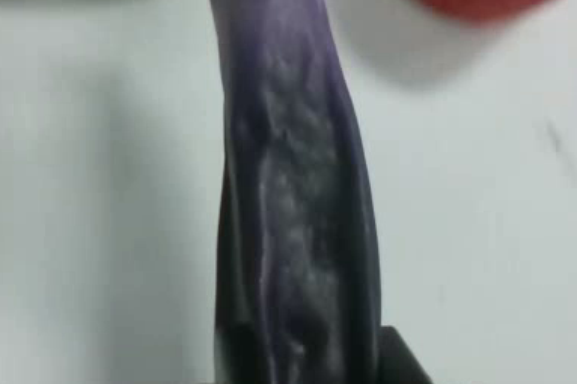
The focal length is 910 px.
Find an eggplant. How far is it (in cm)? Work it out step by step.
Location: (297, 294)
Opposite edges: (224, 188), (368, 178)
Apparent span = sqrt((368 - 224)^2 + (188 - 178)^2) = 144 px
True span ≈ 2.7 cm
Distance from the camera = focal length * true span / apparent span = 910 * 2.7 / 144 = 17.1 cm
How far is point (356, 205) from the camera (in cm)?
17.1
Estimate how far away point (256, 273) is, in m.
0.163
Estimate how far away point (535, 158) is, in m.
0.309
